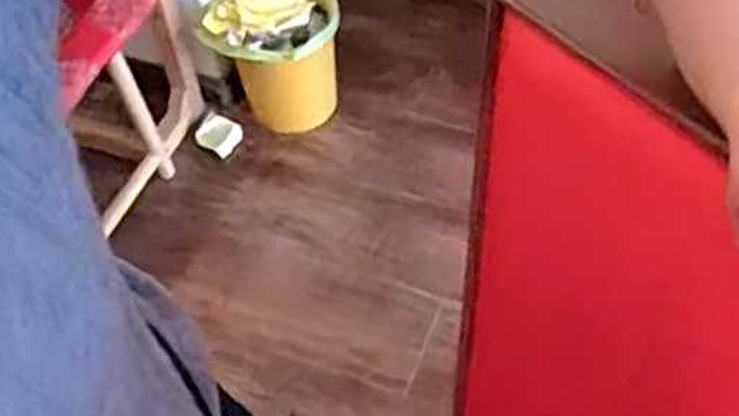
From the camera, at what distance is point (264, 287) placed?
65.70 inches

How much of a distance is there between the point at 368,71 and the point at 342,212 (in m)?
0.369

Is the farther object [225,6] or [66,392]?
[225,6]

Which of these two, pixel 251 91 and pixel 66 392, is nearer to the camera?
pixel 66 392

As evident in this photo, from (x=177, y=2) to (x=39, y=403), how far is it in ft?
5.163

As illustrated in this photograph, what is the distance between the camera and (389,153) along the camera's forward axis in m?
1.753

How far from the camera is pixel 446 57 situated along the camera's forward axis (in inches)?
76.89

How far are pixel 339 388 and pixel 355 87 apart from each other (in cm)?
60.0

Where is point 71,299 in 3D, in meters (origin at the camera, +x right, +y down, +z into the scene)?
(-0.076, 0.024, 0.250)

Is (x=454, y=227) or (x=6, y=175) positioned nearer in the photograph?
(x=6, y=175)

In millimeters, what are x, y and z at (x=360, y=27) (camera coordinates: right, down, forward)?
(-19, -391, 2080)

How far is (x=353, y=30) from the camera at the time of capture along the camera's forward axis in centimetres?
209.4

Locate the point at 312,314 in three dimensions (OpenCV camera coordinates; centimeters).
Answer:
(-9.5, 17.8, 162.1)

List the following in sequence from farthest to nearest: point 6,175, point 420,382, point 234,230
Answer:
point 234,230 → point 420,382 → point 6,175

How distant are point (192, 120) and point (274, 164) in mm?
179

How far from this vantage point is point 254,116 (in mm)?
1893

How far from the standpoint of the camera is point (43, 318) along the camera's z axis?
0.785 feet

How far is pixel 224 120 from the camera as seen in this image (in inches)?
73.14

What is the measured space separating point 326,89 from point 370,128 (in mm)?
114

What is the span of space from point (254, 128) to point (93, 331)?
164.8 cm

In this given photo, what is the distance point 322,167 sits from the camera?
177.2 centimetres

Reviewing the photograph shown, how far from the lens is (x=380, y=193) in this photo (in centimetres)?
169.3

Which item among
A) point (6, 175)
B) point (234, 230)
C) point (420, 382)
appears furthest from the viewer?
point (234, 230)
